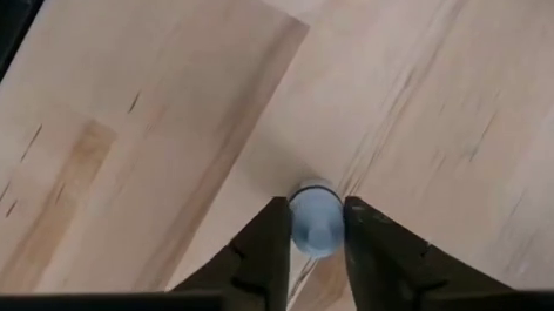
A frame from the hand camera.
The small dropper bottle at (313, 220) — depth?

Maybe 9.9 cm.

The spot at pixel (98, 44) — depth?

Maybe 14.1 cm.

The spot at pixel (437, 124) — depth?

Maybe 13.5 cm.

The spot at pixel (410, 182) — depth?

Maybe 13.6 cm.

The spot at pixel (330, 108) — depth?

Maybe 13.7 cm.

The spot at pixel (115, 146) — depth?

Maybe 14.2 cm.

